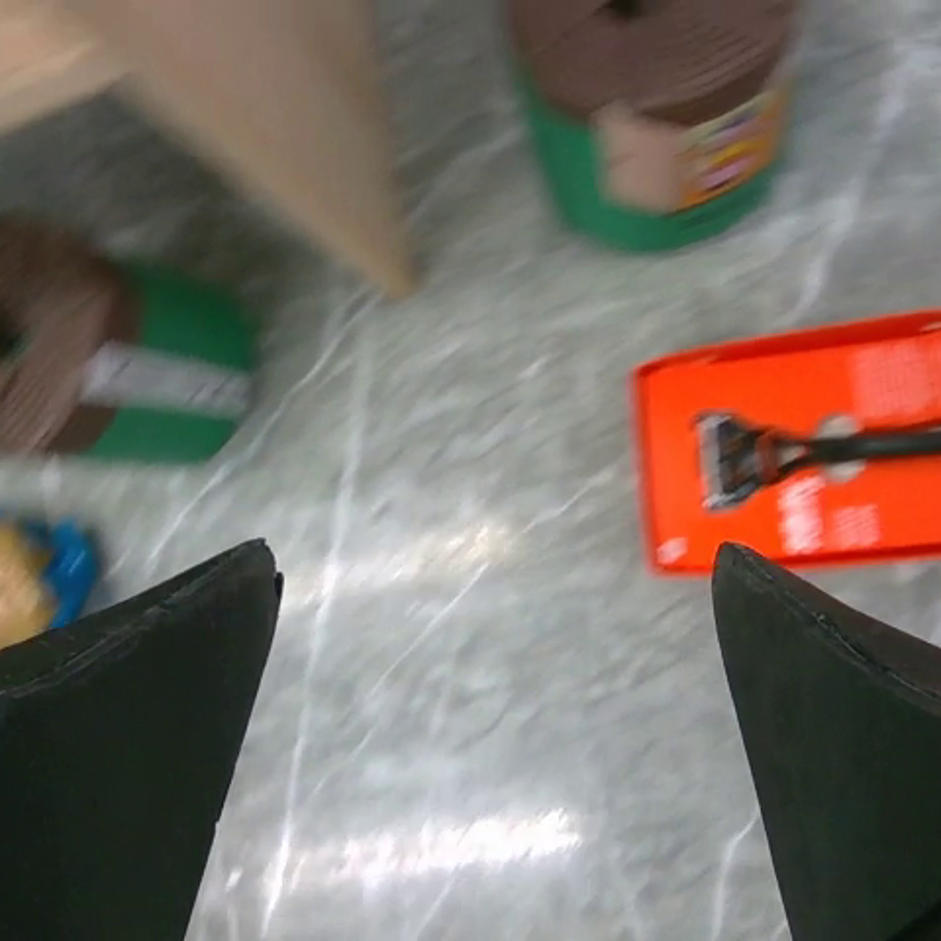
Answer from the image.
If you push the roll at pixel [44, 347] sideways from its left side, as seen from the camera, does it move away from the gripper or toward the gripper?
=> toward the gripper
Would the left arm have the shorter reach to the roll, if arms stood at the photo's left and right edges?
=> yes
